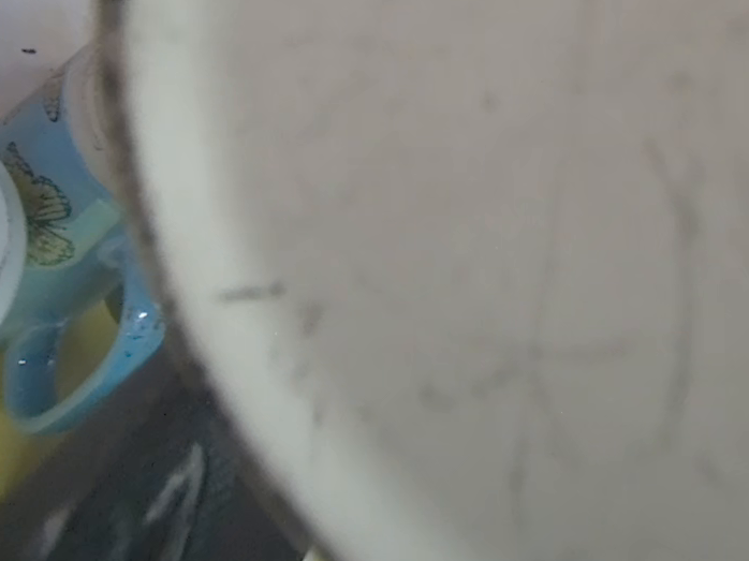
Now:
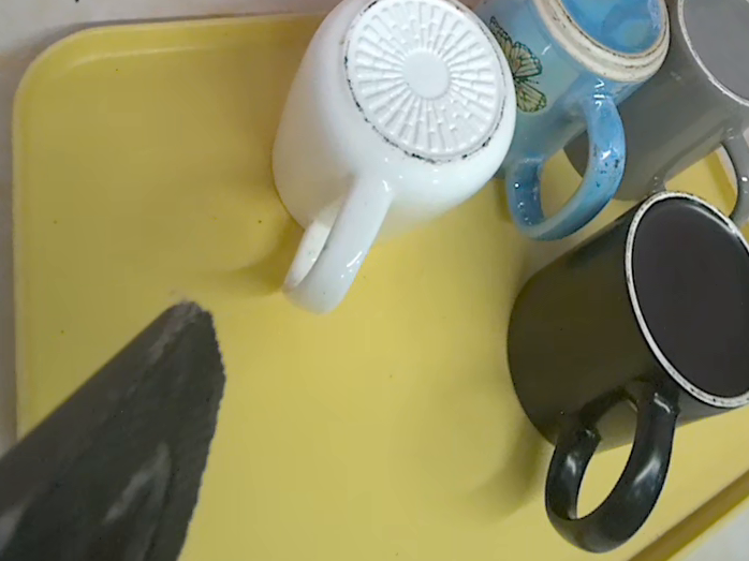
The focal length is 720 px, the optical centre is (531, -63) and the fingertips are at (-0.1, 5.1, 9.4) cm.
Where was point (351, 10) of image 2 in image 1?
out of view
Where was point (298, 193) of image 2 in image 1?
out of view
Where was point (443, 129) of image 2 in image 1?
out of view
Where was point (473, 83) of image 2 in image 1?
out of view
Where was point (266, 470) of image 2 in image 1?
out of view
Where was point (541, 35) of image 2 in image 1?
[75, 168]
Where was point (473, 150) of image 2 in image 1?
out of view
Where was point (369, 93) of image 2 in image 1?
out of view
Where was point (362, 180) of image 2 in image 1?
out of view
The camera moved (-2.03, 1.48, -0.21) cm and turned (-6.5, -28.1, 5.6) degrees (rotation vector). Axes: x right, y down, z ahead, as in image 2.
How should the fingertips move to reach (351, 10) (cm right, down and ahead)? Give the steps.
In image 1: out of view, so can't triangulate
Depth ≈ 29.9 cm
Right of the camera ≈ -7.5 cm
Down from the camera ≈ 2.8 cm
Offset = (right, down, depth) − fingertips = (-7.5, 2.8, 29.9) − (-0.1, 5.1, 9.4) = (-7.4, -2.3, 20.5) cm
If I closed now, would that point be between the fingertips? no
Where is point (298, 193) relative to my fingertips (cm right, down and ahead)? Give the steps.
In image 1: out of view, so can't triangulate
Depth ≈ 30.5 cm
Right of the camera ≈ -9.9 cm
Down from the camera ≈ 10.2 cm
Offset = (right, down, depth) − fingertips = (-9.9, 10.2, 30.5) − (-0.1, 5.1, 9.4) = (-9.8, 5.1, 21.1) cm
If I closed now, would that point be between the fingertips? no
